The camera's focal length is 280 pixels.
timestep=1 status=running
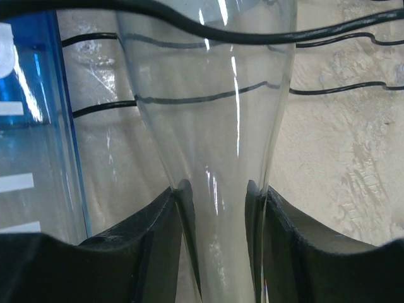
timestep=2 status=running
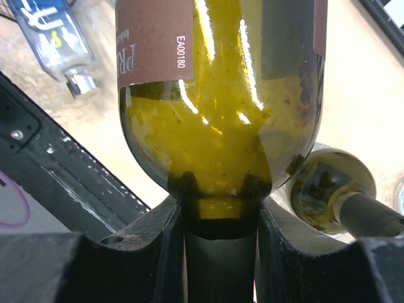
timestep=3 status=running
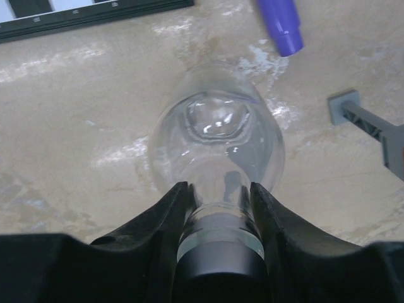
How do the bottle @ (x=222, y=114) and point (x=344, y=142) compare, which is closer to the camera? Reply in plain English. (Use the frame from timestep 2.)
Closer: the bottle @ (x=222, y=114)
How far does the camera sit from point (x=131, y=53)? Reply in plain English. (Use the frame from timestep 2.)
Looks like 8.7 centimetres.
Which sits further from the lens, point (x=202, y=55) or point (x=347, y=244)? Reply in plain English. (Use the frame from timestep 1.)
Point (x=202, y=55).
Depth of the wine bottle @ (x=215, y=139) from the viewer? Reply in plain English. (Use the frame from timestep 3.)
It's roughly 16.0 centimetres from the lens.
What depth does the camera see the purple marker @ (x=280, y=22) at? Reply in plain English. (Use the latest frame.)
24.2 centimetres or so.
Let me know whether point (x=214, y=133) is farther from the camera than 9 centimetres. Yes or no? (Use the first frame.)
Yes.
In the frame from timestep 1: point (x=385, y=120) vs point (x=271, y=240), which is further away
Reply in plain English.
Point (x=385, y=120) is the farther one.
